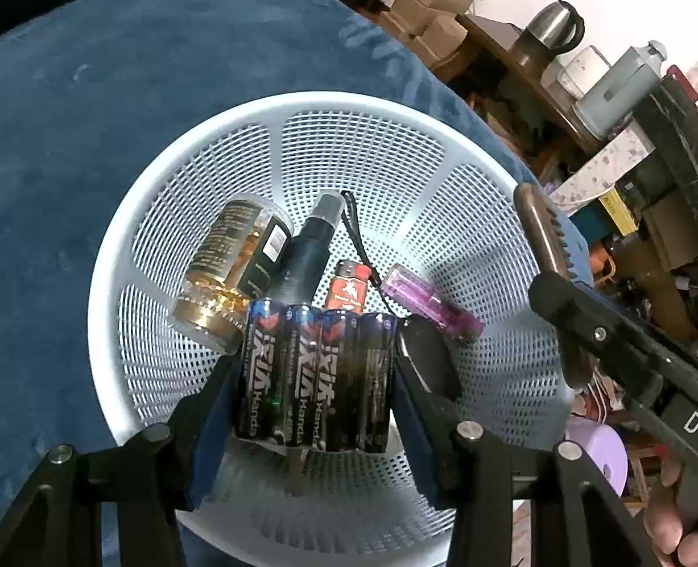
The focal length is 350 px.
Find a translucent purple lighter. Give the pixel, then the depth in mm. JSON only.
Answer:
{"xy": [433, 305], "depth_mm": 231}

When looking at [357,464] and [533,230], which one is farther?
[357,464]

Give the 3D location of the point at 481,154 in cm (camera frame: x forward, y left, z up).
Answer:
(21.0, -9.0, 8.5)

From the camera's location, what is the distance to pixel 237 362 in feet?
0.35

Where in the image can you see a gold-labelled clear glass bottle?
(217, 273)

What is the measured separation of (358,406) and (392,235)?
17.1cm

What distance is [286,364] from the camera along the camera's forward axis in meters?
0.11

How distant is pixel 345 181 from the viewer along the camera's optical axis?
0.795ft

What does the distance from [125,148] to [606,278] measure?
1.28 meters

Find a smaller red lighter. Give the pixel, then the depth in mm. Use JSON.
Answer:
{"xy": [348, 288], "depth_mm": 214}

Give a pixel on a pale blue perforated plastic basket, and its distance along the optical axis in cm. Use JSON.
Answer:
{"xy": [376, 137], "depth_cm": 22.0}

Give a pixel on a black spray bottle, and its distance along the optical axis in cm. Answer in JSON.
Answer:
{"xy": [308, 262], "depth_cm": 20.7}

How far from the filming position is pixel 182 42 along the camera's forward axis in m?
0.29

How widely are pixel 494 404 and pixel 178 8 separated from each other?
55.8cm

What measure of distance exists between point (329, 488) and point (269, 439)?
103mm

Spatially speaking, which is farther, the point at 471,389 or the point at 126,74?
the point at 126,74

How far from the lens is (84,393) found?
16.0cm

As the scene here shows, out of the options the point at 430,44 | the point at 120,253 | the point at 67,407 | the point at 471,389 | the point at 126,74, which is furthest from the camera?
the point at 430,44

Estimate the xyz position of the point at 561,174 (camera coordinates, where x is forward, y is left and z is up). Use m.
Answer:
(0.860, -0.632, 0.312)

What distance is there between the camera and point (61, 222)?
189 millimetres

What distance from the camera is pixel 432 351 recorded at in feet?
0.71

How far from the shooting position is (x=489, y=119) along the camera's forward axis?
98.0 cm
